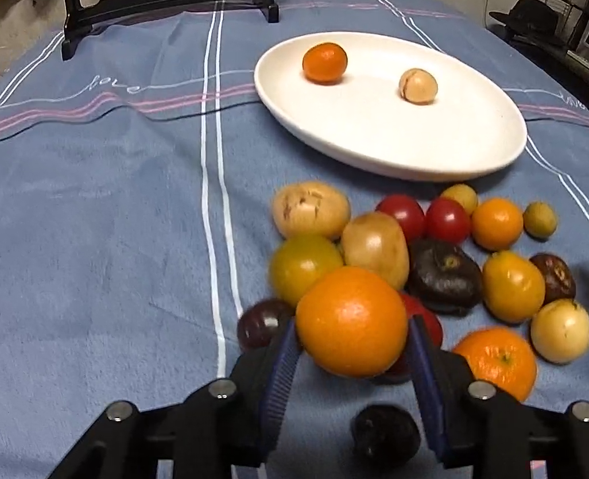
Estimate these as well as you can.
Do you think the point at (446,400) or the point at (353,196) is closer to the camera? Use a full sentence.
Checking the point at (446,400) against the point at (353,196), the one with less depth is the point at (446,400).
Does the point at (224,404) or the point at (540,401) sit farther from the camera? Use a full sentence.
In this photo, of the point at (224,404) and the point at (540,401), the more distant one is the point at (540,401).
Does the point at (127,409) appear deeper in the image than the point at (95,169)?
no
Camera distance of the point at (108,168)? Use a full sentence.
The distance between the lens and the point at (108,168) is 24.0 cm.
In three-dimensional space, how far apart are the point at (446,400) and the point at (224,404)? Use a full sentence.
The actual distance between the point at (446,400) and the point at (224,404) is close to 5.2 cm.
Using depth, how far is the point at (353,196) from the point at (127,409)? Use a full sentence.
The point at (353,196) and the point at (127,409) sit about 19.8 cm from each other.
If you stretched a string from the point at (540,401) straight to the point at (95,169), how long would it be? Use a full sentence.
The point at (540,401) and the point at (95,169) are 33.4 cm apart.
